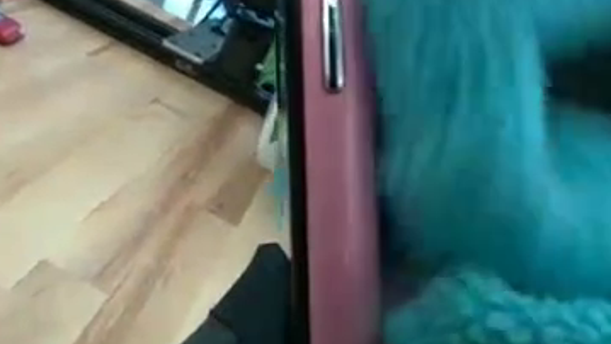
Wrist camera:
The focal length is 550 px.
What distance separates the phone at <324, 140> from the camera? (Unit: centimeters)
around 6.7 centimeters
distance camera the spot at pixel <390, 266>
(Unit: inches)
around 2.8 inches
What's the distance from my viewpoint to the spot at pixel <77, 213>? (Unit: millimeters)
around 343 millimeters
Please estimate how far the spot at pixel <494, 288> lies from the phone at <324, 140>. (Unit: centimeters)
around 2.7 centimeters
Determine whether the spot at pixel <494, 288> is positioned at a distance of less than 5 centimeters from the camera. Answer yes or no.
no
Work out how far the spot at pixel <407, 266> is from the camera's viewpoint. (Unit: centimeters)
around 7.2 centimeters
